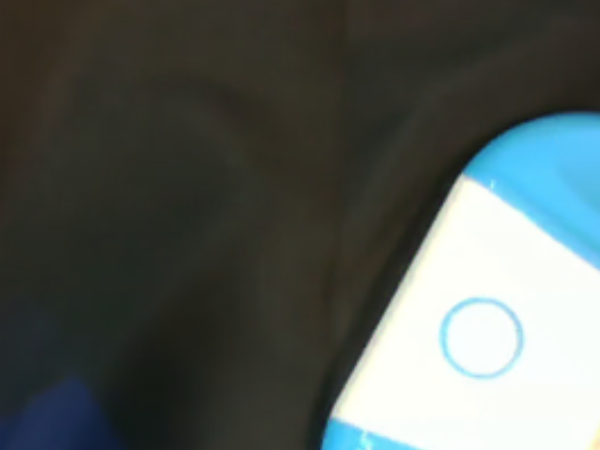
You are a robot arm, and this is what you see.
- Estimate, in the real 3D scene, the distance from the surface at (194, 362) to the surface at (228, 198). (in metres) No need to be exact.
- roughly 0.05 metres
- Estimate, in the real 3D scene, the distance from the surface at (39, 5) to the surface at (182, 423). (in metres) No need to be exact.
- roughly 0.14 metres
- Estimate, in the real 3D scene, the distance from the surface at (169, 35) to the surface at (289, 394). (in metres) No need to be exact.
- roughly 0.12 metres
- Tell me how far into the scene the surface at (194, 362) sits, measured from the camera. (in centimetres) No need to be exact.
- Around 33 centimetres.
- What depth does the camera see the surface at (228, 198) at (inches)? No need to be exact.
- I'd say 13 inches.
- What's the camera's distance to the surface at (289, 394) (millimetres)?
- Maybe 327 millimetres.
